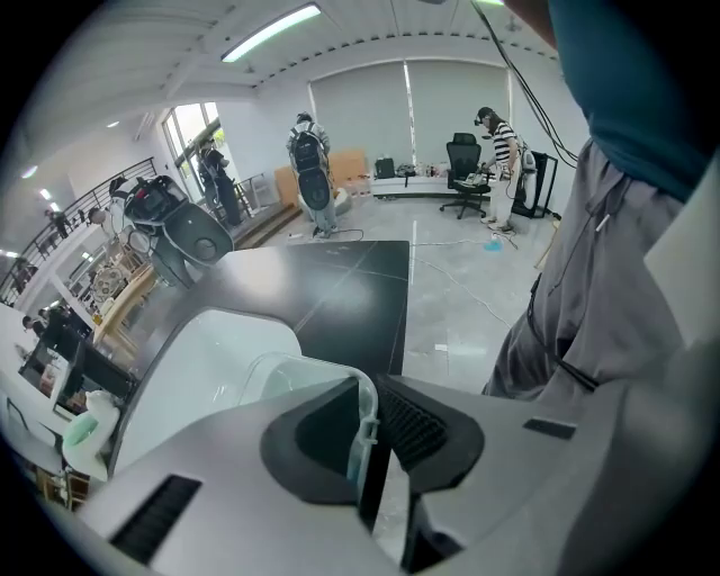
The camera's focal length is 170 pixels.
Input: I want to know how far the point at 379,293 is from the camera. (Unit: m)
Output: 0.197 meters
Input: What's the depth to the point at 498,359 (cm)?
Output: 35.0 centimeters
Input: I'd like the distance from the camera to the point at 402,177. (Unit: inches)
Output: 108.0 inches
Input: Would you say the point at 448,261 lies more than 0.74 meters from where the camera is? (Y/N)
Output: Y
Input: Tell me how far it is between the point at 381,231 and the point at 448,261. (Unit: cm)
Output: 94.8 centimeters
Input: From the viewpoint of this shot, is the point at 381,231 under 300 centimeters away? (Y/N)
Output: Y
